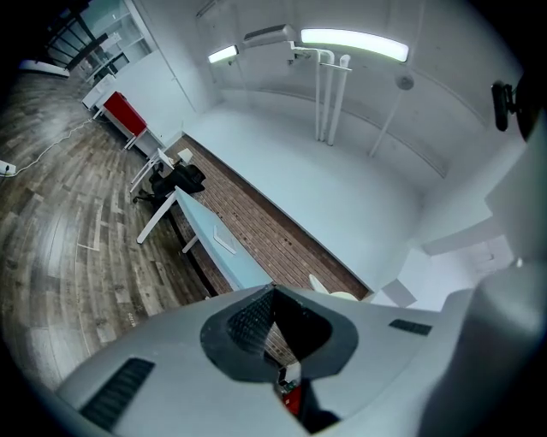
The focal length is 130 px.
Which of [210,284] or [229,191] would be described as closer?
[210,284]

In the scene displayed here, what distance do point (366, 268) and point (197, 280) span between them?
6.844 feet

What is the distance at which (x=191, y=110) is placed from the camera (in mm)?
3082

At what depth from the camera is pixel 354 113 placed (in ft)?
4.676

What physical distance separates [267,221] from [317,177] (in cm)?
92.0

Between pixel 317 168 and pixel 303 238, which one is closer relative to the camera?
pixel 303 238

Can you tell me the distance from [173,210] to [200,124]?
9.278ft

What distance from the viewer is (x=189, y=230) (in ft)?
6.234

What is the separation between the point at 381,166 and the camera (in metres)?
1.600

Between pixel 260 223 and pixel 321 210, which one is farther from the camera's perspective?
pixel 260 223

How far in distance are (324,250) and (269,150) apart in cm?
175.6

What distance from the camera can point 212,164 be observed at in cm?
237.9

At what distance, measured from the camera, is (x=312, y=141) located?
1.974 meters

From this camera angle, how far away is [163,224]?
1.765 meters

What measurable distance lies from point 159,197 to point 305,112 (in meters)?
2.895

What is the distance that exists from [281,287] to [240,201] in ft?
6.269

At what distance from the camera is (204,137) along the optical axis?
8.765ft

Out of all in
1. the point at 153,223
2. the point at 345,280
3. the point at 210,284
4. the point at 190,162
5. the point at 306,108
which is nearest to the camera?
the point at 153,223

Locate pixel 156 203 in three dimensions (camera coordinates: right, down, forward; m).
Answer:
(-1.889, -0.254, 1.662)

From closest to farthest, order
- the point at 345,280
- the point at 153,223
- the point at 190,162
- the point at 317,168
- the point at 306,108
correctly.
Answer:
1. the point at 153,223
2. the point at 345,280
3. the point at 317,168
4. the point at 306,108
5. the point at 190,162

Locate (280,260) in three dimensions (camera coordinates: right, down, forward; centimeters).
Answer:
(8.2, 50.7, 151.2)

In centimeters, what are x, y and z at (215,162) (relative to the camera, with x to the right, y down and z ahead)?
(-118.5, -115.6, 239.4)

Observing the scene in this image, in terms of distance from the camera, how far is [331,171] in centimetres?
169.5
